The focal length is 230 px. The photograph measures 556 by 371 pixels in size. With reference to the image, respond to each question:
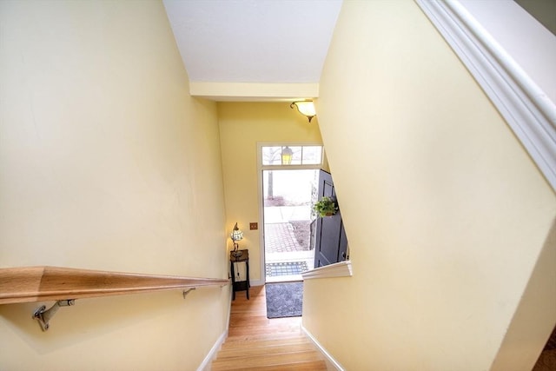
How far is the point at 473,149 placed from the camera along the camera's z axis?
56 centimetres

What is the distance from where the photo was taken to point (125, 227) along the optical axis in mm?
881

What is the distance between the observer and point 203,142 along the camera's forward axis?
2.22m

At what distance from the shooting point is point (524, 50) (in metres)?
0.48

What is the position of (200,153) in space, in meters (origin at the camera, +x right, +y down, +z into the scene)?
(-0.69, -0.28, 2.07)

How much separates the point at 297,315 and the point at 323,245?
1.18m

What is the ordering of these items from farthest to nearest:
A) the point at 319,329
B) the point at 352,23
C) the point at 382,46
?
1. the point at 319,329
2. the point at 352,23
3. the point at 382,46

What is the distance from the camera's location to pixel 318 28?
56.1 inches

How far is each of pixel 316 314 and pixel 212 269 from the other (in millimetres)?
1136

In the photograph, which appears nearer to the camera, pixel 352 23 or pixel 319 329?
pixel 352 23

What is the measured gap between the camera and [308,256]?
5.32 meters

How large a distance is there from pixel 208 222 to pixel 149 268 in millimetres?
1256

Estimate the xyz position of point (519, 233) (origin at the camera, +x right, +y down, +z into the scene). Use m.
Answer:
(0.49, 0.10, 0.47)

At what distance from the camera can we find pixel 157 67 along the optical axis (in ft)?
3.90

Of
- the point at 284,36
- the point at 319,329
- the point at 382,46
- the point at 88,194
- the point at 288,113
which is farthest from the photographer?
the point at 288,113

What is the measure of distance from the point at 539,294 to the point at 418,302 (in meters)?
0.40

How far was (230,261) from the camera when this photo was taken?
3.91 metres

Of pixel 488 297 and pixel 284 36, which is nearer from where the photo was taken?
pixel 488 297

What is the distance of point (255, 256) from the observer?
416 centimetres

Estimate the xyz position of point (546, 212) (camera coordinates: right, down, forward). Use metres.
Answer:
(0.48, 0.05, 0.42)

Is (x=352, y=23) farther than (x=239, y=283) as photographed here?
No

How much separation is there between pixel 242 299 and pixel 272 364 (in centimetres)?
205

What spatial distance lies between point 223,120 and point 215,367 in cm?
287
